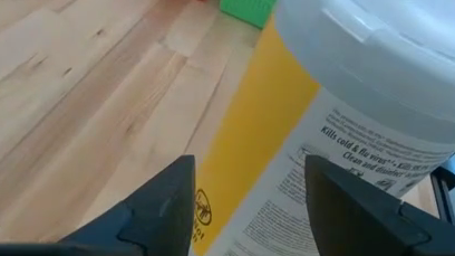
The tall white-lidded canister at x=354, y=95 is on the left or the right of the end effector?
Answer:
From what I can see, right.
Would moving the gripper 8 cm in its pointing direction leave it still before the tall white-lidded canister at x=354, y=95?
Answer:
No.
